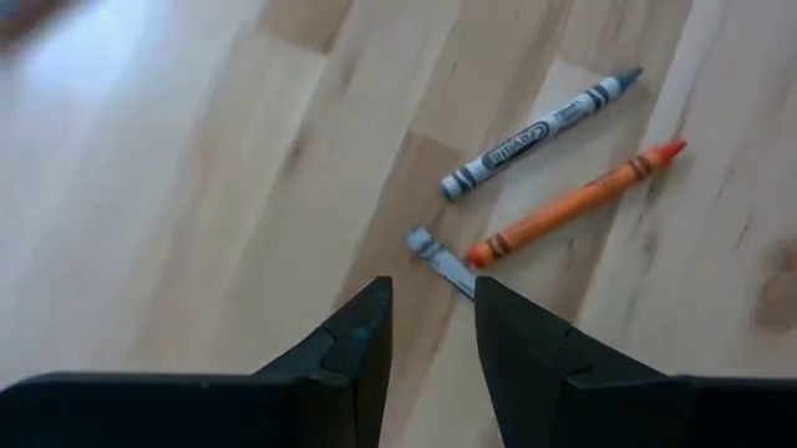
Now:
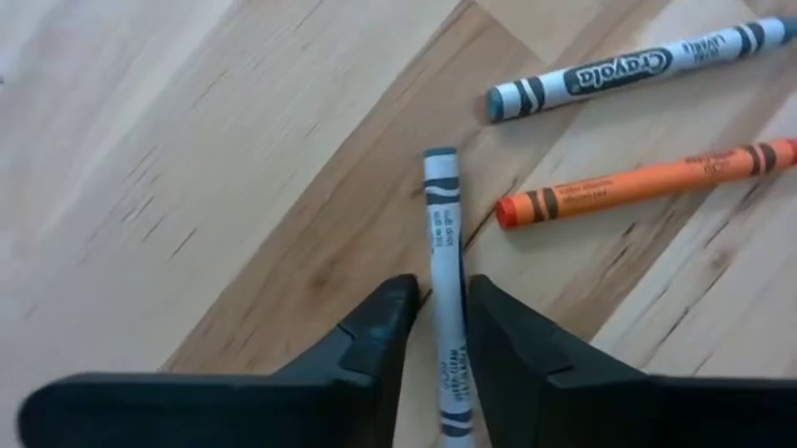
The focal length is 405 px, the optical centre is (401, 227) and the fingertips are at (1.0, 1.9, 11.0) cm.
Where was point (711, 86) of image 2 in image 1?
[590, 131]
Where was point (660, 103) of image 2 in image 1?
[557, 155]
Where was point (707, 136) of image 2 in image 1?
[602, 164]
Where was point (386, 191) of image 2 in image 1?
[396, 268]
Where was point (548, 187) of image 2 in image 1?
[498, 232]
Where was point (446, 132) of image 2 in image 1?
[423, 218]
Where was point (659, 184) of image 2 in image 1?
[574, 207]
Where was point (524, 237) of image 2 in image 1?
[494, 272]
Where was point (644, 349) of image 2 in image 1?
[612, 327]
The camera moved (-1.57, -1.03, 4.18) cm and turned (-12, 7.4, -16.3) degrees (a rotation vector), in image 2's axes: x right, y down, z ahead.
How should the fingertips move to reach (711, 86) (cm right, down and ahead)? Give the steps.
Match in image 1: (590, 131)
Lens distortion: small
With the camera's turn undone = (590, 131) rotated by (12, -7.4, 16.3) degrees = (570, 97)
Disparity in x = 570 - 711 = -141 px
Pixels from centre = 570 - 401 = 169 px
Depth = (focal length * move right - pixels from centre * move ahead) / disparity = (405 * (-1.57) - 169 * 4.18) / (-141) = (-635.85 - 706.42) / (-141) = -1342.27 / (-141) = 9.5 cm
Right of the camera ~ 7.4 cm
Down from the camera ~ -3.4 cm
Offset = (right, down, depth) - fingertips = (7.4, -3.4, 9.5) - (1.0, 1.9, 11.0) = (6.4, -5.3, -1.5) cm
Between the fingers? no
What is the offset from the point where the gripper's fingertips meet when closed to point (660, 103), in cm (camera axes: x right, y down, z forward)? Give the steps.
Match in image 1: (557, 155)
Lens distortion: small
With the camera's turn undone = (557, 155) rotated by (12, -7.4, 16.3) degrees = (532, 110)
Disparity in x = 532 - 660 = -128 px
Pixels from centre = 532 - 401 = 131 px
Depth = (focal length * move right - pixels from centre * move ahead) / disparity = (405 * (-1.57) - 131 * 4.18) / (-128) = (-635.85 - 547.58) / (-128) = -1183.43 / (-128) = 9.2 cm
Right of the camera = (x - centre x) * depth / focal length = (660 - 401) * 9.2 / 405 = 5.9 cm
Down from the camera = (y - centre y) * depth / focal length = (103 - 227) * 9.2 / 405 = -2.8 cm
Offset = (right, down, depth) - fingertips = (5.9, -2.8, 9.2) - (1.0, 1.9, 11.0) = (4.9, -4.7, -1.8) cm
Between the fingers? no
